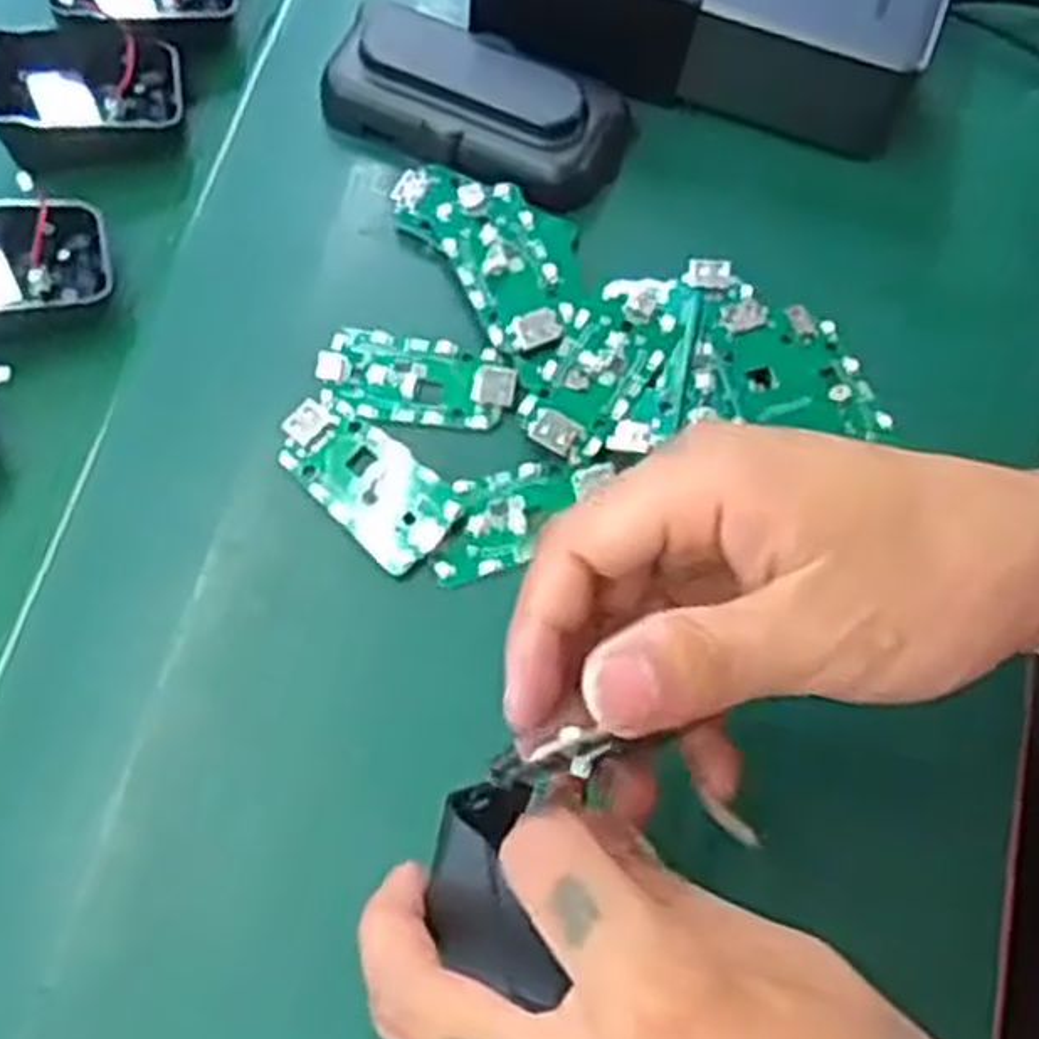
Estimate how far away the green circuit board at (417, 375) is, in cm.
40.6
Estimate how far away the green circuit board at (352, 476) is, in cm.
38.9
